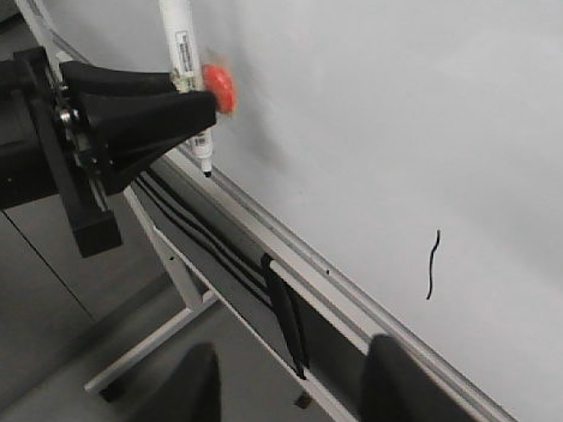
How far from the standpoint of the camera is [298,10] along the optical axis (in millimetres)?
283

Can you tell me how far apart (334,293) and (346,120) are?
215 millimetres

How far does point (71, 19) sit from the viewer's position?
24.96 inches

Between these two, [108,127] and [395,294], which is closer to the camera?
[108,127]

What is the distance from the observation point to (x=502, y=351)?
31.4 centimetres

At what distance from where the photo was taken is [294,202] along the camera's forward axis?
0.426m

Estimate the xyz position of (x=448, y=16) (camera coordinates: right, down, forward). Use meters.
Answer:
(0.059, -0.069, 0.209)

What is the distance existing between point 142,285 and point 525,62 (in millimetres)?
1271

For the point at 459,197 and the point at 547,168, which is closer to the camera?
the point at 547,168

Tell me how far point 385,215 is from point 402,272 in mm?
45

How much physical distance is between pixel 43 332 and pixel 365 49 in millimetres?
1203

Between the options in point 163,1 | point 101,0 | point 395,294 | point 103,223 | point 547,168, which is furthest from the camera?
point 101,0

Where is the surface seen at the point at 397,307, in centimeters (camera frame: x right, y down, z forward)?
(7.8, 6.4, 38.9)

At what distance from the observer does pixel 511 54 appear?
196 millimetres

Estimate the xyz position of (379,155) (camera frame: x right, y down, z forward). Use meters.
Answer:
(0.050, -0.028, 0.298)

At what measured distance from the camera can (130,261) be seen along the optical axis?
51.25 inches

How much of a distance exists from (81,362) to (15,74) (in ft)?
4.127

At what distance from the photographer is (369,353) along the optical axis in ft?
0.373

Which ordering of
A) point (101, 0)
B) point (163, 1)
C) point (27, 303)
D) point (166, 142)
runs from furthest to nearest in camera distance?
point (27, 303), point (101, 0), point (166, 142), point (163, 1)

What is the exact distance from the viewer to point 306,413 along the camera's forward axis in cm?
124.2

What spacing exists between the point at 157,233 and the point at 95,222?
2.738 feet

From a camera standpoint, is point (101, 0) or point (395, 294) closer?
point (395, 294)

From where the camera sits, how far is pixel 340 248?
0.410 metres
